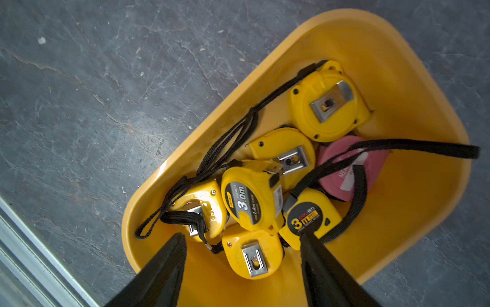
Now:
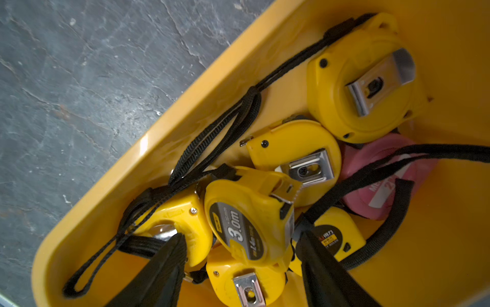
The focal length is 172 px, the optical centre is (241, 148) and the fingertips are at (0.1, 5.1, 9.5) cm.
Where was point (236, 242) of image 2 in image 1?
[243, 212]
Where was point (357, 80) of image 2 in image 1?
[315, 101]
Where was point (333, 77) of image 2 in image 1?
[301, 100]
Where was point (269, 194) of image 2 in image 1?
[263, 170]
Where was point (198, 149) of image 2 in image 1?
[216, 150]
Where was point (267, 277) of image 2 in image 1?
[268, 248]
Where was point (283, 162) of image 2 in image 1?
[274, 156]
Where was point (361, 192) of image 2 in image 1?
[333, 177]
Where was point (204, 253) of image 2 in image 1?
[220, 227]
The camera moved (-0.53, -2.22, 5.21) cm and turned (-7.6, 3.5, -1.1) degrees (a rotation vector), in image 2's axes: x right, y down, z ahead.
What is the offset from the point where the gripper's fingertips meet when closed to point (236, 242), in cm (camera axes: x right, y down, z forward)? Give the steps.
Match in image 1: (243, 212)
Lens distortion: small
Corrected for the turn = (243, 212) rotated by (7.6, -3.5, 1.1) degrees = (232, 187)
Shift in y = 187 - 242 = -55 px
Pixels from centre = 187 - 148 = 39 px
Depth = (focal length * move down - pixels from centre * move ahead) / shift = (172 * (-2.22) - 39 * 5.21) / (-55) = (-381.84 - 203.19) / (-55) = -585.03 / (-55) = 10.6 cm
Right of the camera ≈ -0.3 cm
Down from the camera ≈ 5.4 cm
From the fingertips = (right, down, depth) - fingertips = (-0.3, 5.4, 10.6) - (0.1, 5.1, 9.5) = (-0.4, 0.3, 1.1) cm
Between the fingers? maybe
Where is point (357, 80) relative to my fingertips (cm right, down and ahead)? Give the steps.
Match in image 1: (315, 101)
Lens distortion: small
Corrected for the turn = (315, 101) rotated by (7.6, -3.5, 1.1) degrees = (307, 78)
Shift in x = 307 - 357 = -50 px
Pixels from centre = 307 - 241 = 66 px
Depth = (focal length * move right - pixels from centre * move ahead) / shift = (172 * (-0.53) - 66 * 5.21) / (-50) = (-91.16 - 343.86) / (-50) = -435.02 / (-50) = 8.7 cm
Right of the camera ≈ 5.9 cm
Down from the camera ≈ -3.2 cm
From the fingertips = (right, down, depth) - fingertips = (5.9, -3.2, 8.7) - (0.1, 5.1, 9.5) = (5.8, -8.3, -0.8) cm
Between the fingers? no
